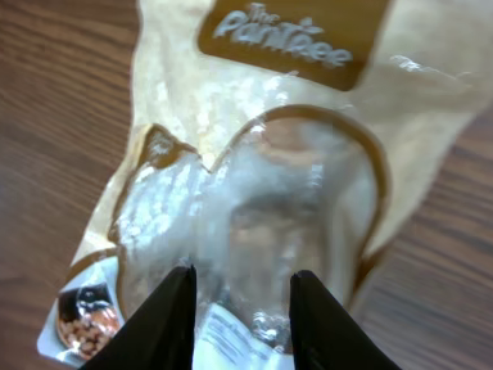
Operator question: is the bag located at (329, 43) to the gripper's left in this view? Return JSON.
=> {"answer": false}
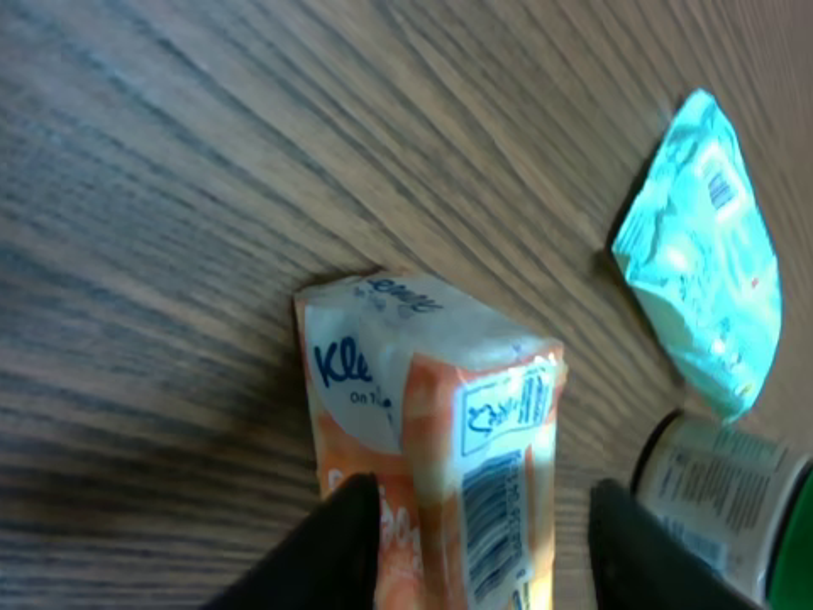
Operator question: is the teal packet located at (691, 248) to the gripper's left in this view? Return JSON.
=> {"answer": false}
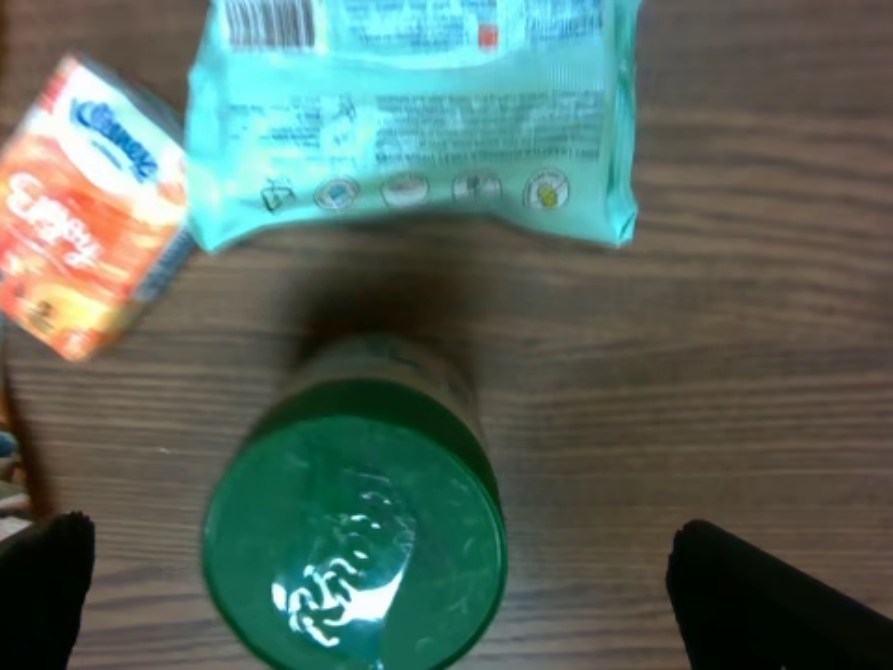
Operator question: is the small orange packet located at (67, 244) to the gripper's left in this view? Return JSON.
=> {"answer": true}
